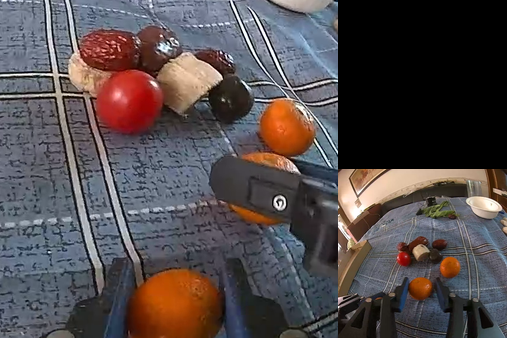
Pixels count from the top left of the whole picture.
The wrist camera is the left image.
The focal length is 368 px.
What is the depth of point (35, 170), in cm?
14.2
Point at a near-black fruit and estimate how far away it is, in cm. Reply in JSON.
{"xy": [230, 98], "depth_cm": 19.5}
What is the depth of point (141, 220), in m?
0.14
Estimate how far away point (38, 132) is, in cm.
15.5
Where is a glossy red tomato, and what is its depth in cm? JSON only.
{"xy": [129, 101], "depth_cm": 15.7}
